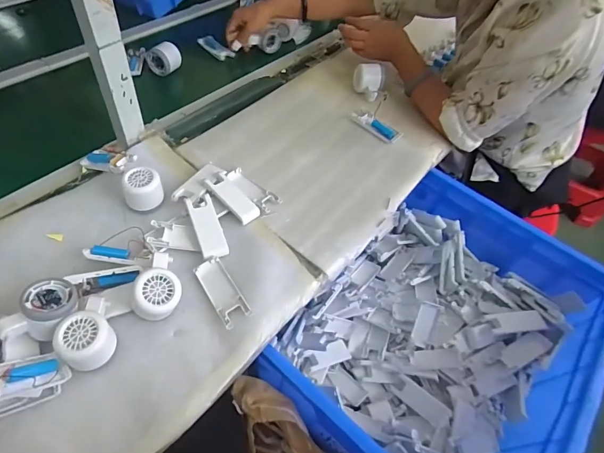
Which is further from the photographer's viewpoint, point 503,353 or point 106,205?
point 503,353

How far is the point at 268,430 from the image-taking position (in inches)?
25.13

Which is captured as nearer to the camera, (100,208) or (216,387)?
(216,387)

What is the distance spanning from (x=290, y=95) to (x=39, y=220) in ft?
1.78

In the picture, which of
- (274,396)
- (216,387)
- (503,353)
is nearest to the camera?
(216,387)

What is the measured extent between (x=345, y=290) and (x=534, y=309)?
0.34 meters

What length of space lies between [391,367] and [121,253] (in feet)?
1.65

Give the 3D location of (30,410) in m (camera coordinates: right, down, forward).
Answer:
(-0.295, 0.201, 0.376)

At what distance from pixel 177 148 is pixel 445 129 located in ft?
1.68

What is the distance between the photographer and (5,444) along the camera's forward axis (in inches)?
13.97

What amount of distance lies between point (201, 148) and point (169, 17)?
0.55 metres

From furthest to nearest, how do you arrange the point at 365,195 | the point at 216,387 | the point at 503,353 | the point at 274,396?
the point at 503,353
the point at 365,195
the point at 274,396
the point at 216,387

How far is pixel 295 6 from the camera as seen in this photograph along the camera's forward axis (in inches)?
32.23

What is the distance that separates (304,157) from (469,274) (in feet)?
1.37

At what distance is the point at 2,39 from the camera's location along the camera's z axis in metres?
0.93

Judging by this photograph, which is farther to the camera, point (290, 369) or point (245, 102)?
point (245, 102)

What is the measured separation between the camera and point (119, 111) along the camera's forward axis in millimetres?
583

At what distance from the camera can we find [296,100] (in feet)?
2.64

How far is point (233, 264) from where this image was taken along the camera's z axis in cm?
52.2

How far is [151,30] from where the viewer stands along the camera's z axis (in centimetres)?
94.6

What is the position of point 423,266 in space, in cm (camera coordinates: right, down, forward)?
(25.0, 8.4, 80.5)

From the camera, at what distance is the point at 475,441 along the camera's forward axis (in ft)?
1.99

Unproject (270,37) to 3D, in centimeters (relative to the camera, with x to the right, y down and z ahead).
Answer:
(-7.9, -45.2, 88.4)
